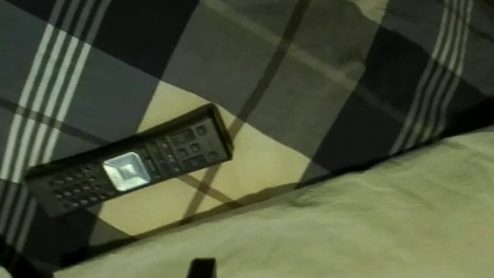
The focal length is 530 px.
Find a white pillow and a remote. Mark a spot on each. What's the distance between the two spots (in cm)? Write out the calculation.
White pillow: at (409, 218), depth: about 46.9 cm
Remote: at (130, 162), depth: about 47.0 cm
Difference in the image plane: about 25.5 cm
Depth difference = 47.0 - 46.9 = 0.1 cm
Distance = sqrt(difference in the image plane^2 + depth difference^2) = sqrt(25.5^2 + 0.1^2) = 25.5 cm
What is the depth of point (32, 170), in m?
0.481
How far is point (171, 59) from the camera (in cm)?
44.3
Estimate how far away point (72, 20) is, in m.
0.425
